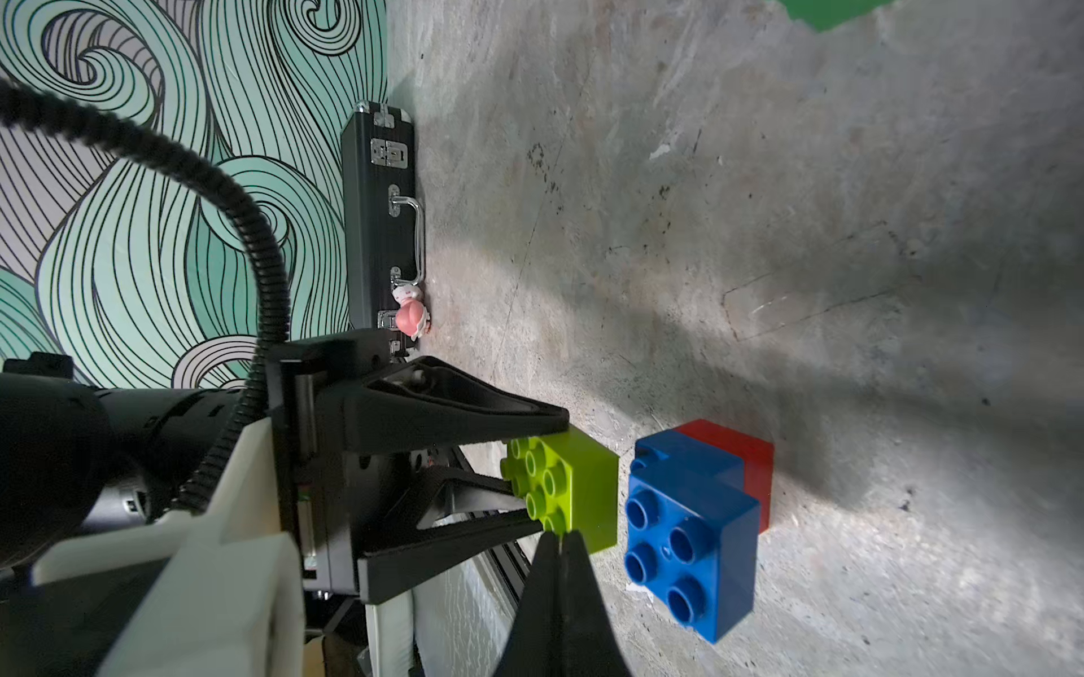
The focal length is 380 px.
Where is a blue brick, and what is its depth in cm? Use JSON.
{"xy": [694, 520], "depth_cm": 9.9}
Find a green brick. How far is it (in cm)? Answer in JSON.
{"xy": [559, 469], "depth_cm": 12.9}
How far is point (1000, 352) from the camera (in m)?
0.093
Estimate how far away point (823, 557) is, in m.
0.128
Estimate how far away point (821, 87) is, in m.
0.120
